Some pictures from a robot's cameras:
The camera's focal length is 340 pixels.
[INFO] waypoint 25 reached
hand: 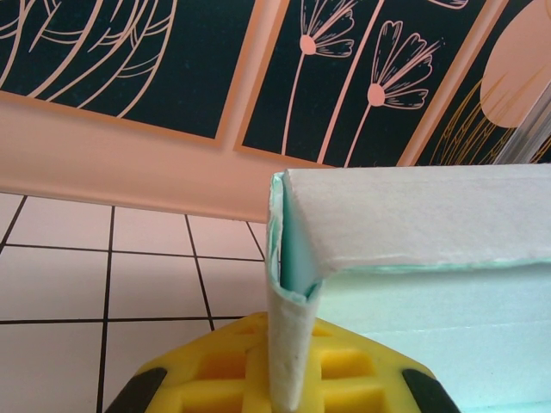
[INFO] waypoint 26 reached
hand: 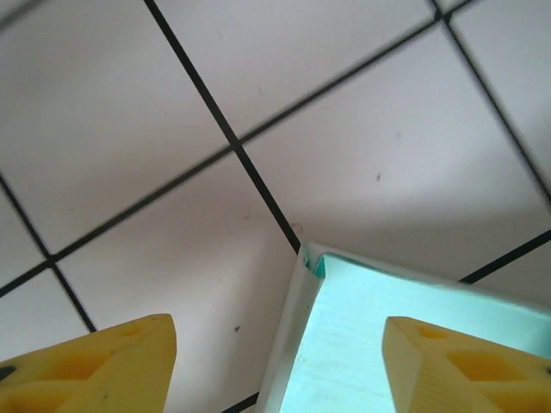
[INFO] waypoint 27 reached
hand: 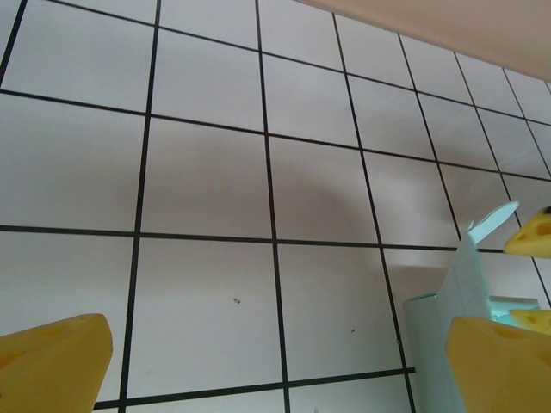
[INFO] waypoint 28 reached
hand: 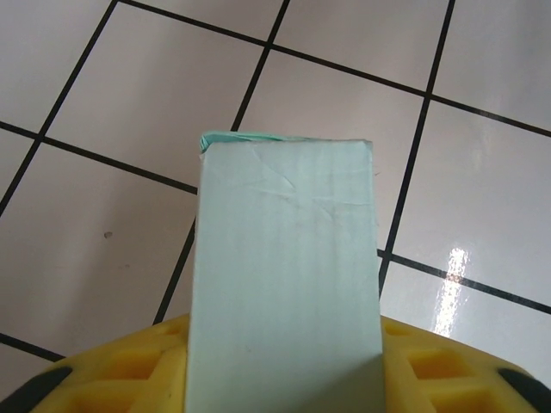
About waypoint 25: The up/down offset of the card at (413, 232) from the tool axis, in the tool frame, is 1.7 inches up.
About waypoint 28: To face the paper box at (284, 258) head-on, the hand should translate 0.0 inches right and 1.3 inches up.
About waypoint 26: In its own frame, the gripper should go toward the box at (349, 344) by 1.2 inches right and 1.8 inches down.
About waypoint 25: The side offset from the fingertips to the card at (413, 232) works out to 0.9 inches right.
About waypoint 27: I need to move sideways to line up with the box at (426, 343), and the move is 4.5 inches right.
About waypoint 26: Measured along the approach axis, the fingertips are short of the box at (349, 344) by 1.4 inches.
